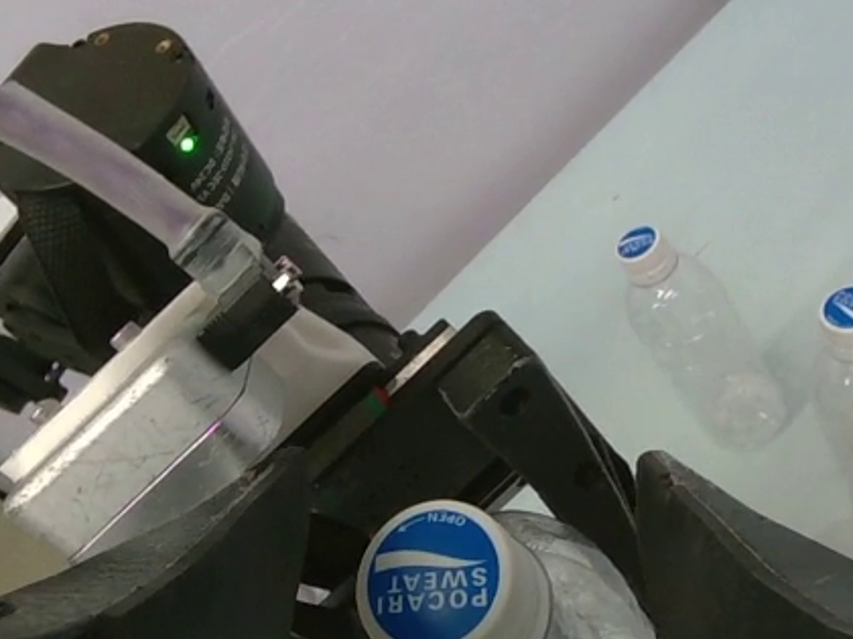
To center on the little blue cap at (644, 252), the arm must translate right.
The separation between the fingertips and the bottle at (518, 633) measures 0.032 meters.
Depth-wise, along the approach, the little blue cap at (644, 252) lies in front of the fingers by 0.263 meters.
